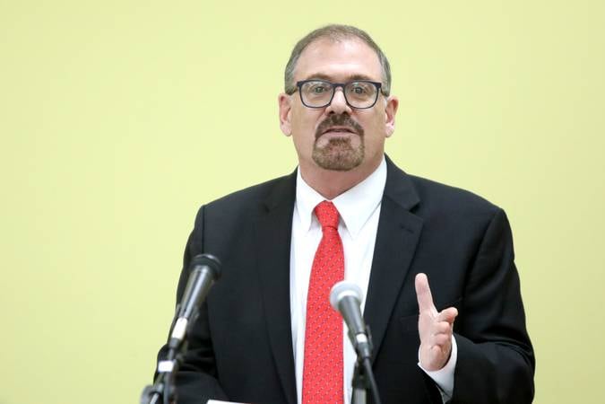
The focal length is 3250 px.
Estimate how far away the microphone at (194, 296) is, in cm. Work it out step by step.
Edges: (208, 253), (176, 349)
Physical size across the view: about 13.9 cm
Apparent size = sqrt((208 - 176)^2 + (349 - 253)^2) = 101 px
Distance from the camera = focal length * physical size / apparent size = 3250 * 13.9 / 101 = 447.3 cm
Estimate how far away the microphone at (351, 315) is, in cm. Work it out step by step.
Edges: (346, 280), (359, 358)
Physical size across the view: about 10.7 cm
Apparent size = sqrt((359 - 346)^2 + (358 - 280)^2) = 79 px
Distance from the camera = focal length * physical size / apparent size = 3250 * 10.7 / 79 = 440.2 cm
